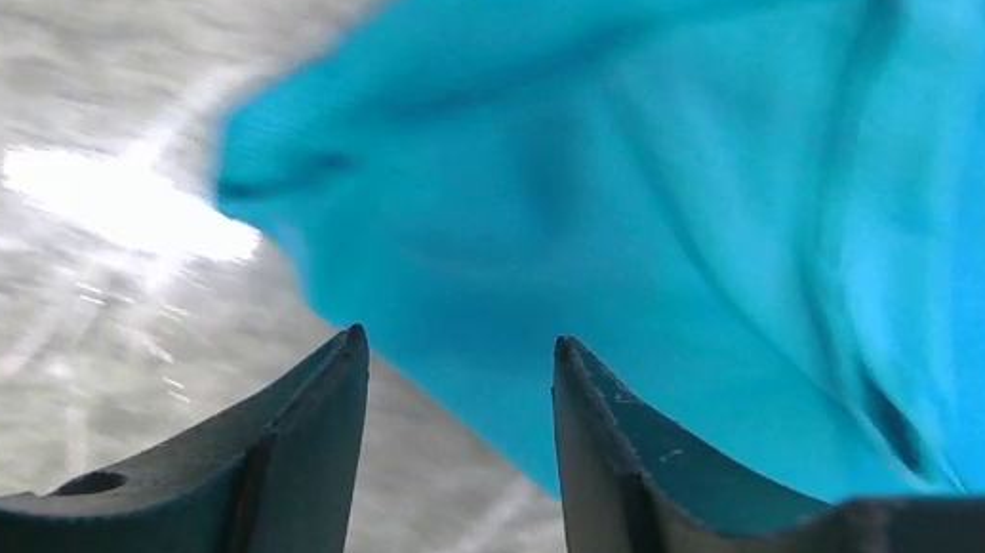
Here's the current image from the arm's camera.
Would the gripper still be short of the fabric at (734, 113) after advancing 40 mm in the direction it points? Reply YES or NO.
YES
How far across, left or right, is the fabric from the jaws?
72 mm to the right
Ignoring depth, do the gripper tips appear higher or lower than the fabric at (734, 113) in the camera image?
lower
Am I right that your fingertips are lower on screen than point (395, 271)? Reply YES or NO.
YES
